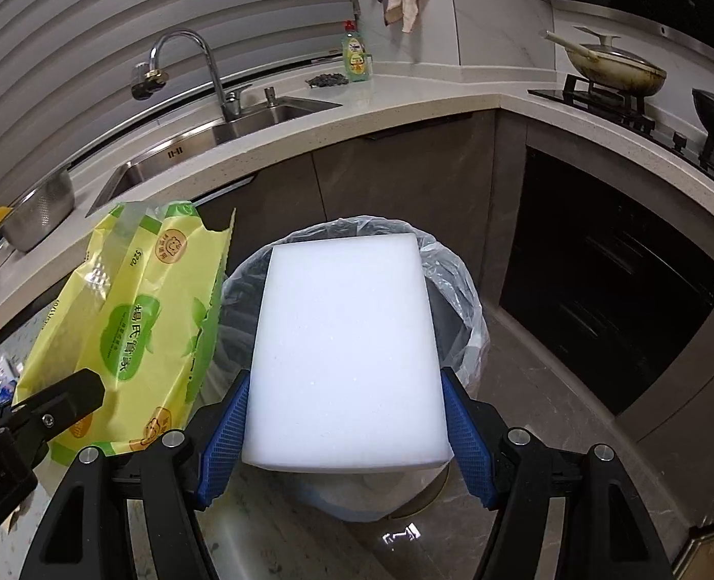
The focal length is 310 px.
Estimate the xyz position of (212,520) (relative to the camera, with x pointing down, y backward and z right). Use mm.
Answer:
(147, -146, -91)

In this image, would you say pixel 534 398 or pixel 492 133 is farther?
pixel 534 398

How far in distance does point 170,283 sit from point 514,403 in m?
1.02

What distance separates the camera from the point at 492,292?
3.501 ft

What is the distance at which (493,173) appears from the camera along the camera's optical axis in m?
0.79

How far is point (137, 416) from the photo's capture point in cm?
9.6

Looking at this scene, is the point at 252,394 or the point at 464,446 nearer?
the point at 464,446

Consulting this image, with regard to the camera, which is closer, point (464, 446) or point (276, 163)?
point (464, 446)

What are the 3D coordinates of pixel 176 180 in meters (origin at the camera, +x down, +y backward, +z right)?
(-0.174, -0.420, -0.282)

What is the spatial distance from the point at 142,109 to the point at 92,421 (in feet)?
3.48

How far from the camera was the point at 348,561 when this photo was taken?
0.898 ft

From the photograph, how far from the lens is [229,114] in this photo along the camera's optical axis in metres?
0.76

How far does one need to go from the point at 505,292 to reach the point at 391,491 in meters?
0.93

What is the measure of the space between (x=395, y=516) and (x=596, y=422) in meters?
0.71

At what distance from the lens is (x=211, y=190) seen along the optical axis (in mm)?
454

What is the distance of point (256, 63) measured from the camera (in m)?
0.83

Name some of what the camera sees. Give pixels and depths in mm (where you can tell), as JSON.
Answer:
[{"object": "clear bag", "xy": [467, 300]}, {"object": "white foam block", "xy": [345, 351], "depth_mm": 110}]

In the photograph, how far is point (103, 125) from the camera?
26.17 inches
